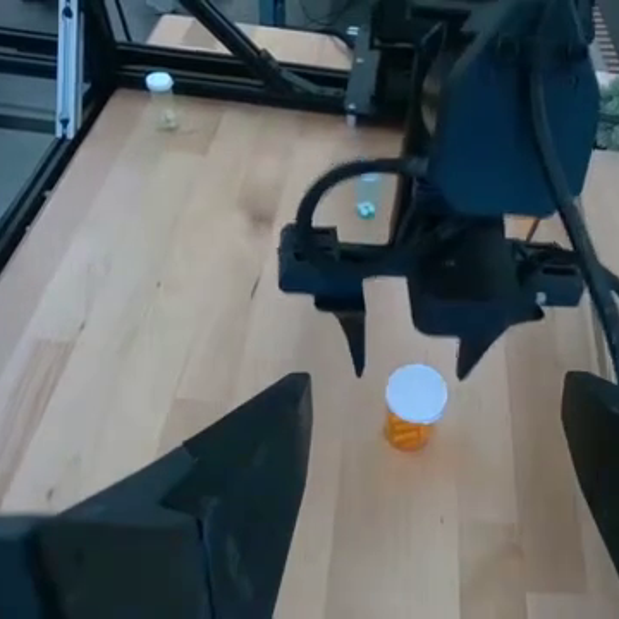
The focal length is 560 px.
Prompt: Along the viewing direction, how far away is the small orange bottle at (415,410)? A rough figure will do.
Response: 40 cm from the camera.

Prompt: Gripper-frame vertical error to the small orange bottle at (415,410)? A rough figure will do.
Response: I'd say 15 cm down.

